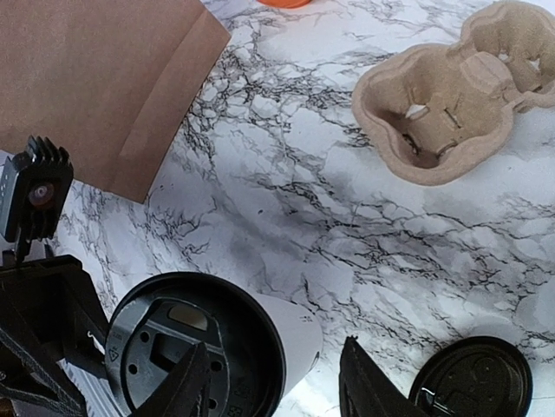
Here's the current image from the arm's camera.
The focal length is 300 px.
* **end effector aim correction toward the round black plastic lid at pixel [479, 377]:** right: 5.6 in, down: 3.3 in
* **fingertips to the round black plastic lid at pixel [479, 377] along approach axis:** 0.8 in
